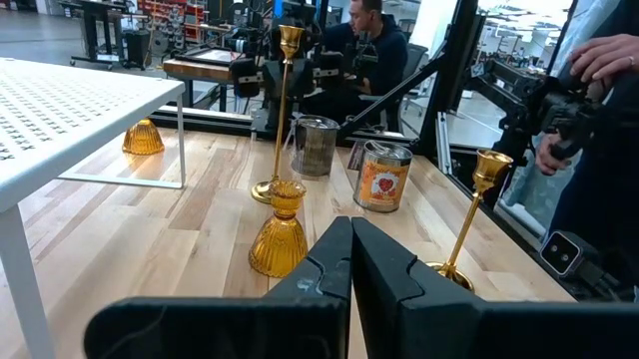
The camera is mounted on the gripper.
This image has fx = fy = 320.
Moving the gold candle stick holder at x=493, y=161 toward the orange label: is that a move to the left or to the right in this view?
Left
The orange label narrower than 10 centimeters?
Yep
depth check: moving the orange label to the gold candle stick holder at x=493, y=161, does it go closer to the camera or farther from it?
Closer
